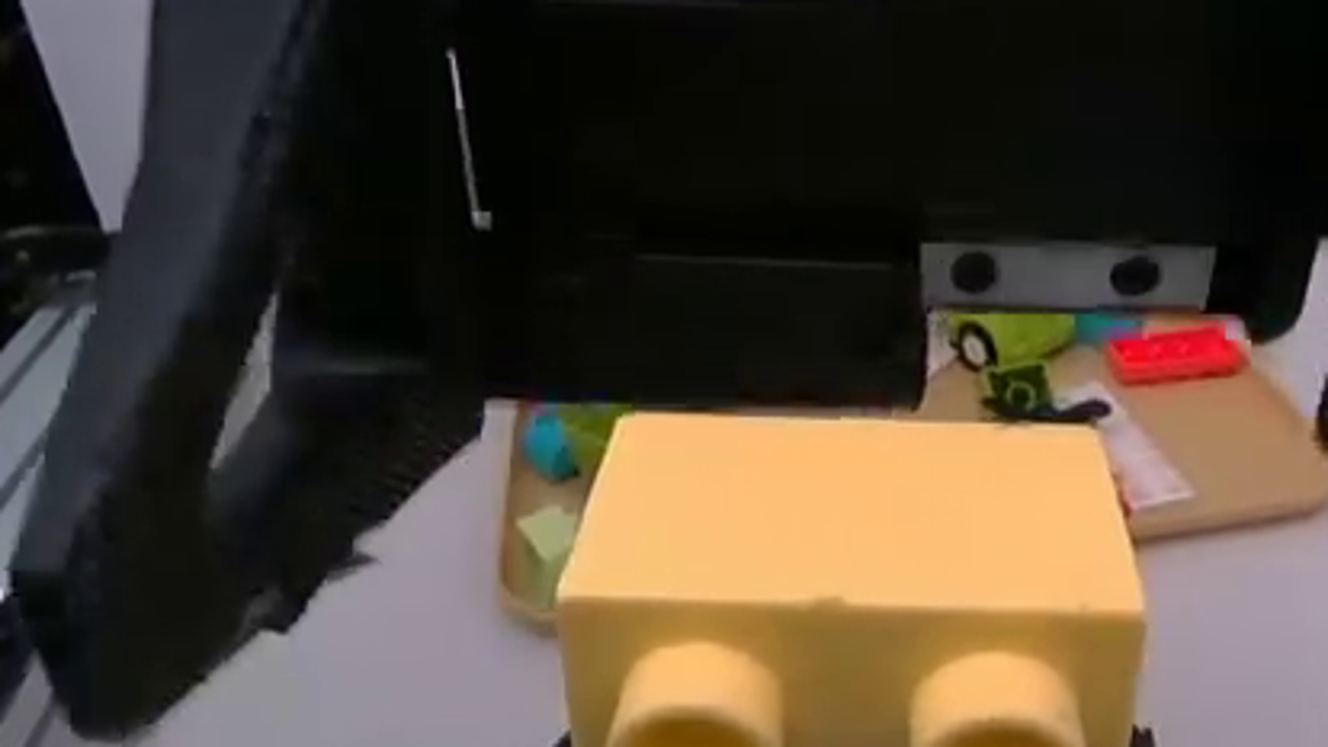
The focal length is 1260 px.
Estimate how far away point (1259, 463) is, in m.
0.58
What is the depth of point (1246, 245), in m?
0.15
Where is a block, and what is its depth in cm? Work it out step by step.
Position in the image: (851, 636)
Opposite edges: (567, 706), (1128, 730)
Span in pixels = √((1128 − 567)² + (730 − 706)²) = 562 px
True span ≈ 3.1 cm
Depth = focal length × true span ÷ span in pixels = 1260 × 3.1 ÷ 562 = 7.0 cm
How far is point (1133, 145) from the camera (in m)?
0.14
